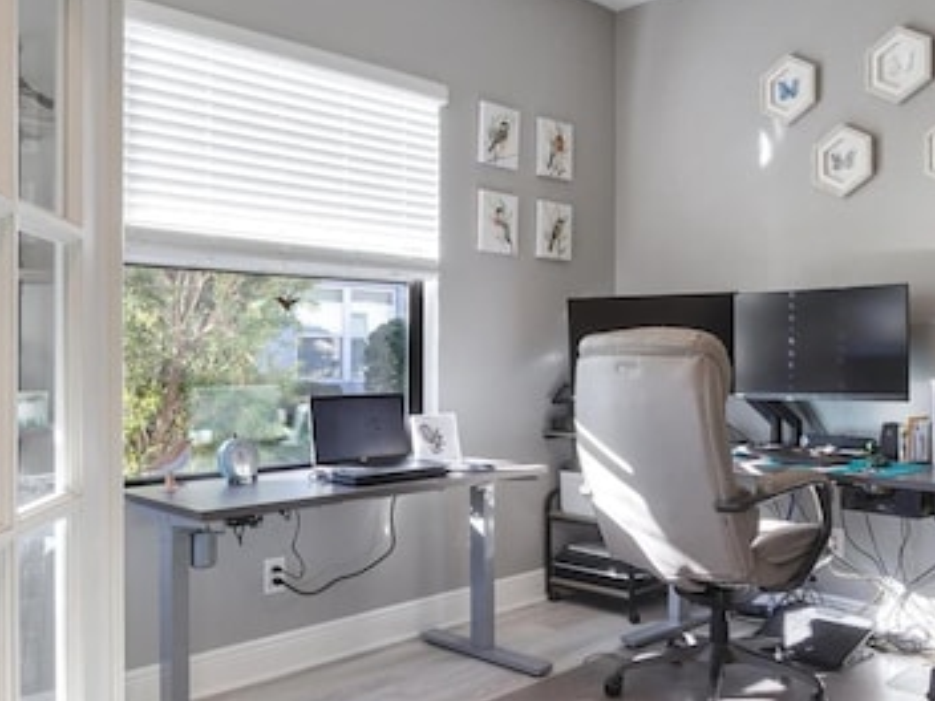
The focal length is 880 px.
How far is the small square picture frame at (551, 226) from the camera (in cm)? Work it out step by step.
Edge pixels: (554, 201), (553, 261)
Real size ≈ 28.1 cm
Apparent size = √((554 − 553)² + (261 − 201)²) = 60 px
Distance = focal length × real size / apparent size = 880 × 28.1 / 60 = 412.1 cm
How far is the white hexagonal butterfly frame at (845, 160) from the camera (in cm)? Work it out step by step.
Edge pixels: (846, 123), (846, 196)
Real size ≈ 30.3 cm
Apparent size = 196 − 123 = 73 px
Distance = focal length × real size / apparent size = 880 × 30.3 / 73 = 365.3 cm
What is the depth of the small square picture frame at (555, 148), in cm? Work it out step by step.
Edge pixels: (555, 119), (555, 180)
Real size ≈ 28.5 cm
Apparent size = 180 − 119 = 61 px
Distance = focal length × real size / apparent size = 880 × 28.5 / 61 = 411.1 cm
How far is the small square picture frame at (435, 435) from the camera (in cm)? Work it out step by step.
Edge pixels: (410, 438), (460, 438)
Real size ≈ 18.4 cm
Apparent size = 460 − 410 = 50 px
Distance = focal length × real size / apparent size = 880 × 18.4 / 50 = 323.8 cm
